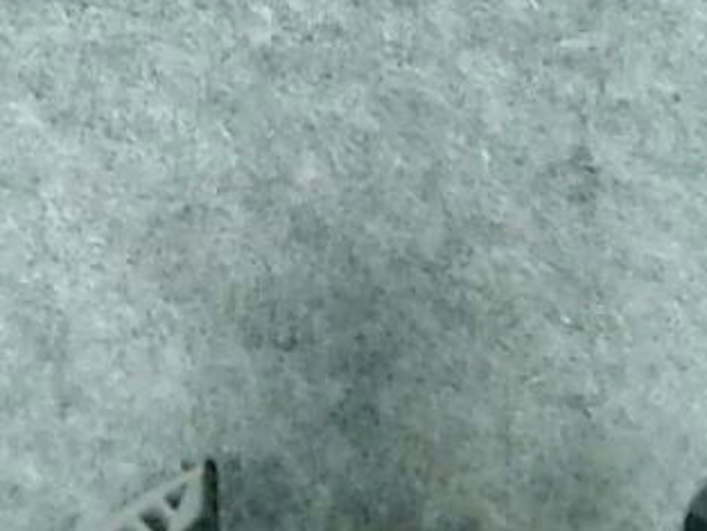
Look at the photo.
Tell me which of the spot at pixel x=640, y=170 and the spot at pixel x=136, y=389 sits nearer to the lens. Answer: spot at pixel x=136, y=389
Judging by depth only, is the spot at pixel x=477, y=247 nearer to the viewer than the spot at pixel x=222, y=450? Return a boolean. Answer: false
Is the spot at pixel x=547, y=319 farther from the camera than the spot at pixel x=5, y=396, or is it the other way around? Answer: spot at pixel x=547, y=319
